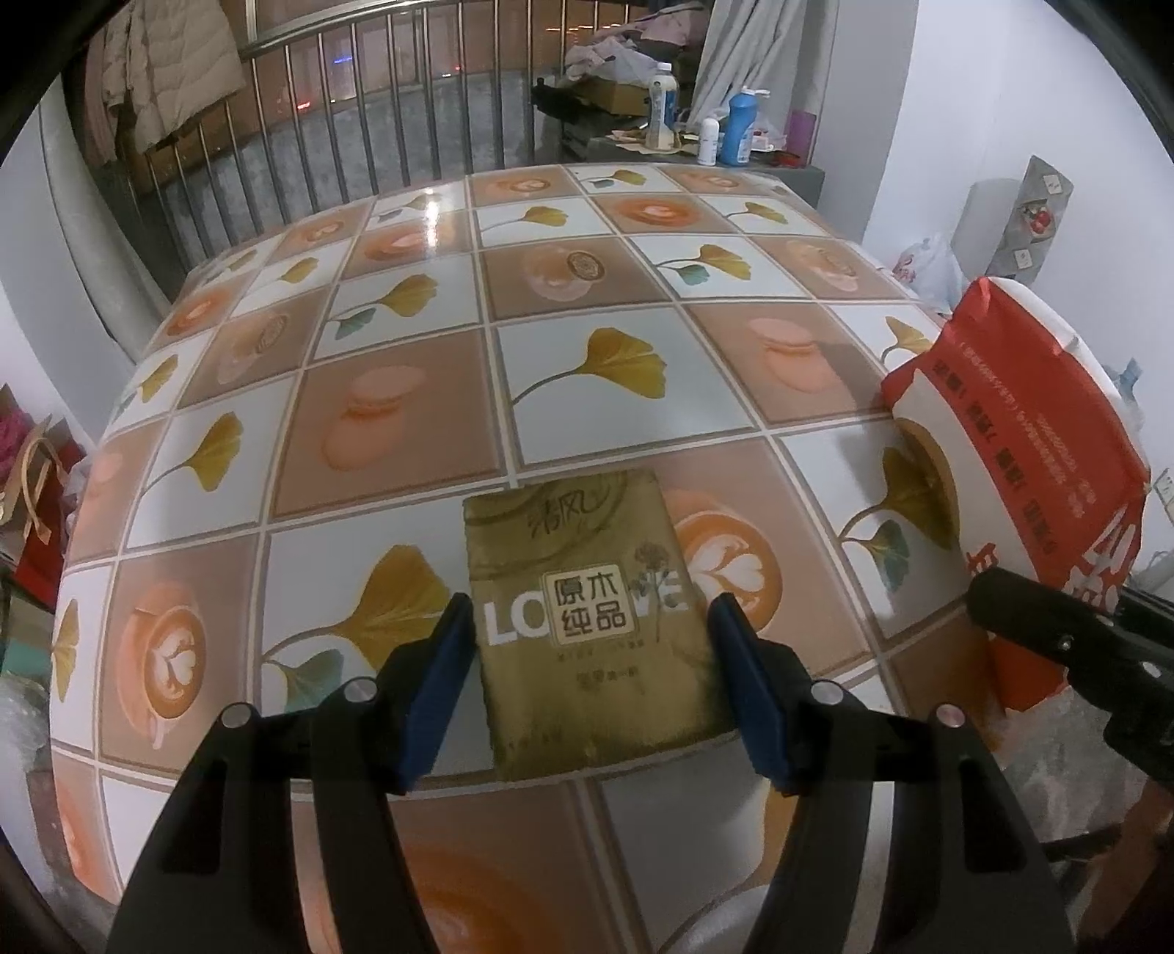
**Is the gold tissue pack at (595, 624) small enough across to fit a 1 inch opening? Write 1 for yes and 0 for no.**
0

**The gold tissue pack at (595, 624) — depth? Answer in inches.**
~3.8 inches

**Say how far the gold tissue pack at (595, 624) is from the tiled table at (410, 412). Answer in inches.**
~4.7 inches

**Depth of the tiled table at (410, 412) from the viewer? Answer in inches.**
~6.7 inches

